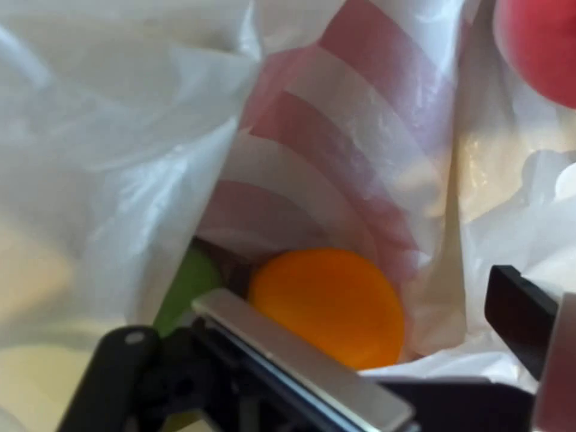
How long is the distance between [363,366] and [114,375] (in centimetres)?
11.7

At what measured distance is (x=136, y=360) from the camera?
9.4 centimetres

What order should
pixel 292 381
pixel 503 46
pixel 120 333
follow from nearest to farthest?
1. pixel 292 381
2. pixel 120 333
3. pixel 503 46

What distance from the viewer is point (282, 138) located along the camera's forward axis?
7.48 inches

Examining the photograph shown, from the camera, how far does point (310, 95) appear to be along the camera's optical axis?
0.180 metres

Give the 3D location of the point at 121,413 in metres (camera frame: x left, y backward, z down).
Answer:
(0.030, -0.079, 0.035)

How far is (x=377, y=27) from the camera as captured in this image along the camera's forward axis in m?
0.162

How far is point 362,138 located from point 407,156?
0.82 inches

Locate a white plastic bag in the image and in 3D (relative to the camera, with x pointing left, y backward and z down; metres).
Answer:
(341, 120), at (-0.023, -0.185, -0.040)

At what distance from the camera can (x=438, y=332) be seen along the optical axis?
22.1 centimetres

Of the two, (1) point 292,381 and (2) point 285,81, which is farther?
(2) point 285,81

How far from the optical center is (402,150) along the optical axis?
0.186 meters

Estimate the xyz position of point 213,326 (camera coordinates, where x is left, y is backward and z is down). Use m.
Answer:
(0.018, -0.110, 0.028)

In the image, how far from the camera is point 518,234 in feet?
0.696

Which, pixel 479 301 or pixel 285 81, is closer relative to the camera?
pixel 285 81

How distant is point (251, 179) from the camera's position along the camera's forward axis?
0.634 feet

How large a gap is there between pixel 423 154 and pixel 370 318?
0.073m
